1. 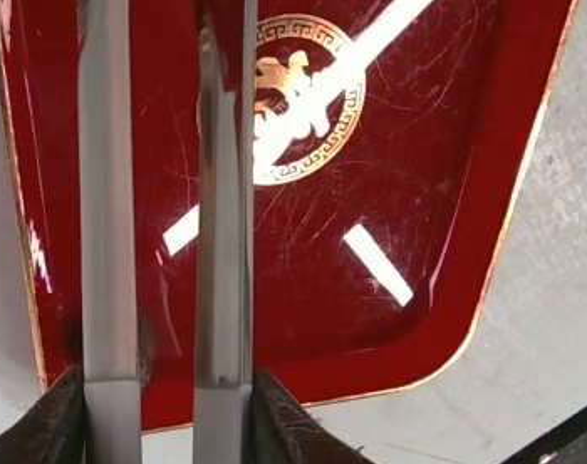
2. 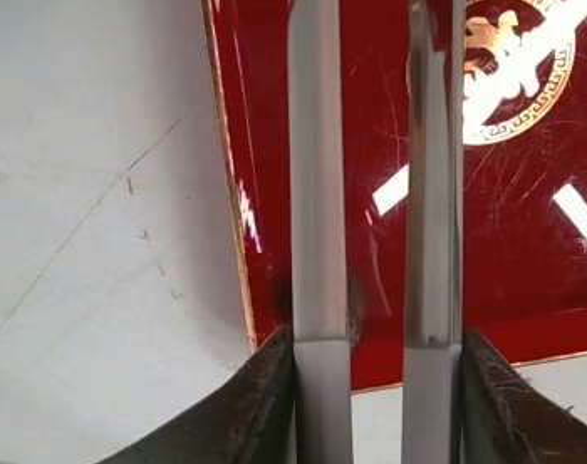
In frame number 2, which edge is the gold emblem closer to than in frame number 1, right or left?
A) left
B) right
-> B
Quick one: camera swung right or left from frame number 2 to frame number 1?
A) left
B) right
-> B
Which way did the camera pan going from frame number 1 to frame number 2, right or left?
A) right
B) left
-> B
